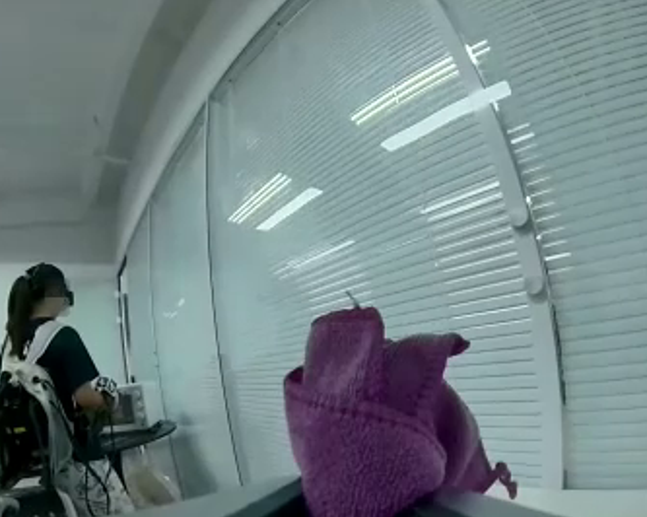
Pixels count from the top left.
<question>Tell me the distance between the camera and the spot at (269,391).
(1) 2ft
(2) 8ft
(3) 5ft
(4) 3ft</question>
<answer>4</answer>
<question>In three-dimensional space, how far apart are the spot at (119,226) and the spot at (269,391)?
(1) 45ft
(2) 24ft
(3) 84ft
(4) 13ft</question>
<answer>4</answer>
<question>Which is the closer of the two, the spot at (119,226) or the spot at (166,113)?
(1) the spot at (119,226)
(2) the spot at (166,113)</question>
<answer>2</answer>
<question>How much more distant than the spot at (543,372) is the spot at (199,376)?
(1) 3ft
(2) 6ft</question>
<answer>1</answer>
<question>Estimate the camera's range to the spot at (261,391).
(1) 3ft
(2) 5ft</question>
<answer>1</answer>
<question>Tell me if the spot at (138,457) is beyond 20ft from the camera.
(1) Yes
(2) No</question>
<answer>2</answer>
